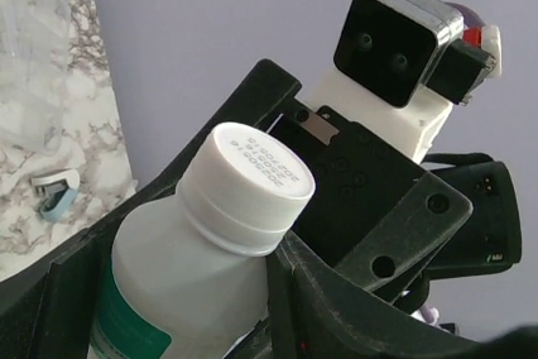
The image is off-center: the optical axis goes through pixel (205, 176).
Estimate the green label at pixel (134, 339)'s position minus the fingertip point, component-wise along the camera axes x right, y down, z forward, in inches. (-0.4, 0.9, -1.0)
Could you work out the 3D offset from the gripper's fingertips to the small white bottle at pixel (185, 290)? Three numbers please, in inches, along the camera axes: x right, y down, z forward. (0.1, 0.3, -1.3)
